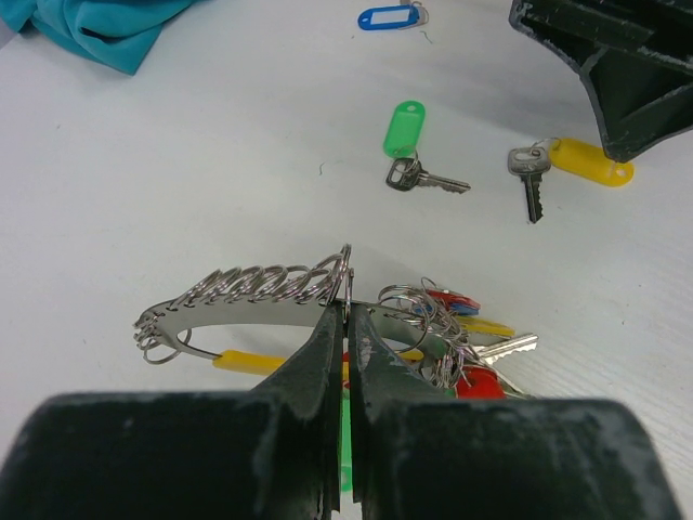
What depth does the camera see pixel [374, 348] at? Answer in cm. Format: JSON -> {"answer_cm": 10.3}
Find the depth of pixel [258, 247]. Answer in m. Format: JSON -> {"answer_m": 0.272}
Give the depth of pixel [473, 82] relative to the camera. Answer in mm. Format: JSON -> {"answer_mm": 292}
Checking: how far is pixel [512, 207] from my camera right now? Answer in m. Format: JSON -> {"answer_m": 0.250}
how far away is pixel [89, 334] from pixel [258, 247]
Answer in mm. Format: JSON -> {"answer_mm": 123}
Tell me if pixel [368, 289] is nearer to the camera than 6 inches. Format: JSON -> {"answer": false}
